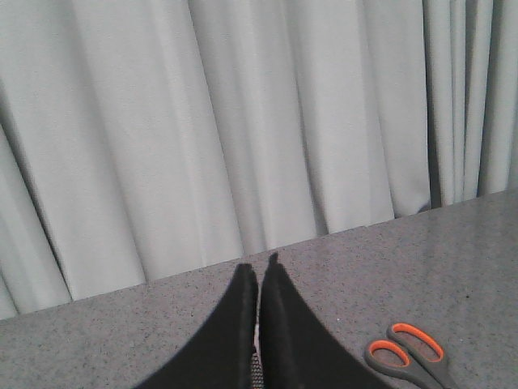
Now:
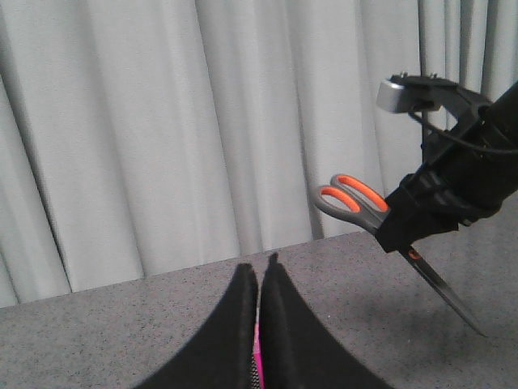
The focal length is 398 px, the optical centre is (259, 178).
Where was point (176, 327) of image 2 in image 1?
[181, 336]
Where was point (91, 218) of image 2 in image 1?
[88, 225]
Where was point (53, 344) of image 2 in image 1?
[55, 357]
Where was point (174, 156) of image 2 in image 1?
[171, 158]
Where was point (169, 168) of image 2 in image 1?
[167, 169]
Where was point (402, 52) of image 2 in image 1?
[405, 39]
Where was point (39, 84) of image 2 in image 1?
[26, 89]
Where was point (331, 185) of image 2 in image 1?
moved
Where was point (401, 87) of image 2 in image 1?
moved
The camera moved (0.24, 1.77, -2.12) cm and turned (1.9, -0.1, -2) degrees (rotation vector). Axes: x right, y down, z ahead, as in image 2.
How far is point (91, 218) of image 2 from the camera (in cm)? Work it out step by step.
Match in image 1: (88, 225)
Lens distortion: small
Without the rotation = (88, 225) rotated by (-1.9, 0.1, 2) degrees = (86, 232)
Parallax in y = 232 - 218 = 14 px
Pixels from centre = 232 - 178 = 54 px
Depth = (focal length * move down - pixels from centre * move ahead) / parallax = (398 * 1.77 - 54 * (-2.12)) / 14 = (704.46 - (-114.48)) / 14 = 818.94 / 14 = 58.5 cm
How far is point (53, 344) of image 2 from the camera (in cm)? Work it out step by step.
Match in image 1: (55, 357)
Lens distortion: small
Without the rotation = (55, 357) rotated by (-1.9, 0.1, 2) degrees = (46, 366)
Parallax in y = 366 - 344 = 22 px
Pixels from centre = 366 - 178 = 188 px
Depth = (focal length * move down - pixels from centre * move ahead) / parallax = (398 * 1.77 - 188 * (-2.12)) / 22 = (704.46 - (-398.56)) / 22 = 1103.02 / 22 = 50.1 cm
